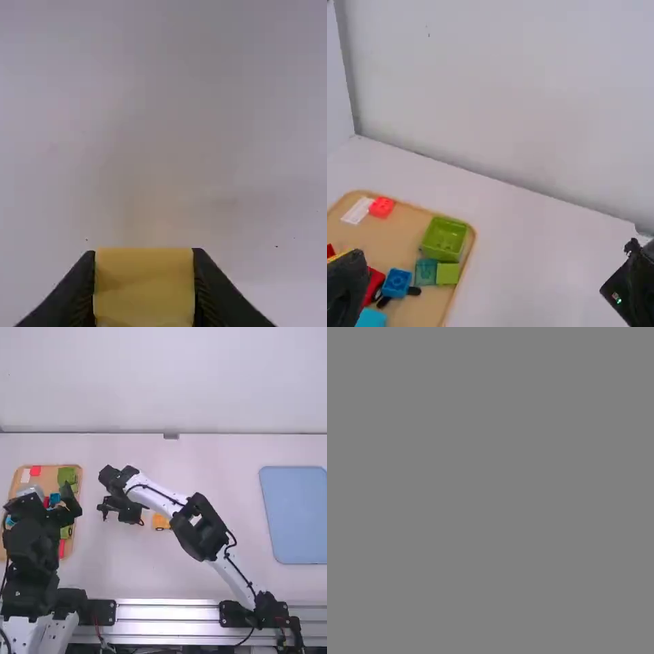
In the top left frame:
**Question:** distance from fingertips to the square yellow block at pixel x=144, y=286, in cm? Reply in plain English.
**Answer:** Around 1.2 centimetres, I'd say.

